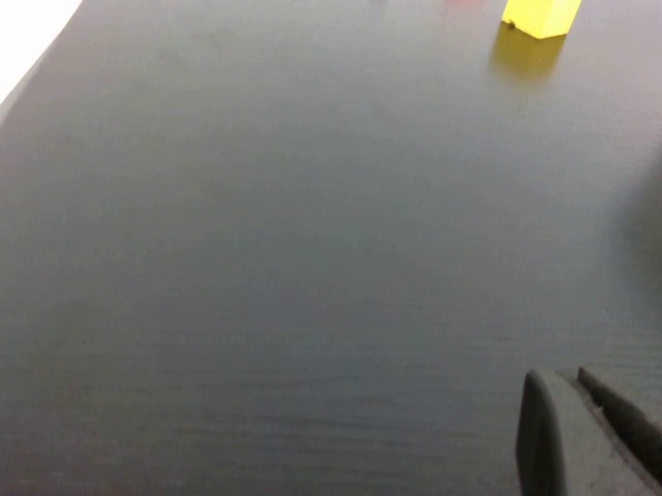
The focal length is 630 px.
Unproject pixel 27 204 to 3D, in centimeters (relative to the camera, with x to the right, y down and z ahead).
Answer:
(-9.7, -1.9, 20.6)

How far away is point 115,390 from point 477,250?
13.8 centimetres

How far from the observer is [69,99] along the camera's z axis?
25.8cm

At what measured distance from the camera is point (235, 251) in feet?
0.68

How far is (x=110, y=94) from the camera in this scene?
0.875ft

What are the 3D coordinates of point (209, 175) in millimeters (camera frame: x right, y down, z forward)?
(-45, -33, 238)

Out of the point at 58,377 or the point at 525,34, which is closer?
the point at 58,377

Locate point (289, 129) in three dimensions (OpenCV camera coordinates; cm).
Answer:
(-1.7, -5.8, 27.5)

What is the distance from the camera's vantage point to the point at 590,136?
33.1cm

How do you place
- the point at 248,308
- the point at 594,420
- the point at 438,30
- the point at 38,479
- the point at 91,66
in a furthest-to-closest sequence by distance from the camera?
the point at 438,30 → the point at 91,66 → the point at 248,308 → the point at 38,479 → the point at 594,420

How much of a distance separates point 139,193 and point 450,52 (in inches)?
9.32

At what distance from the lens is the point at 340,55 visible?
1.135 ft

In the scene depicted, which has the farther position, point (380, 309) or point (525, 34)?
point (525, 34)

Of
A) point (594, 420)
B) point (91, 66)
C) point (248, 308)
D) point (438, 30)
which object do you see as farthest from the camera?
point (438, 30)

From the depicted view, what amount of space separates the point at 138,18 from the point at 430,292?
0.22 metres

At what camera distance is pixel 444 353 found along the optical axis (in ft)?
0.63

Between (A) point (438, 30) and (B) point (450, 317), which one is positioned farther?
(A) point (438, 30)

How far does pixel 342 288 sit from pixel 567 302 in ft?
0.27

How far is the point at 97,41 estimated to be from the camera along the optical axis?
0.986 feet

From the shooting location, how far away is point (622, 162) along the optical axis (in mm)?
316

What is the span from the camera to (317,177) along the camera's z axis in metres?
0.25

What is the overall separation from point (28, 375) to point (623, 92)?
0.37 meters

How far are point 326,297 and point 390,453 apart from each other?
0.06 metres
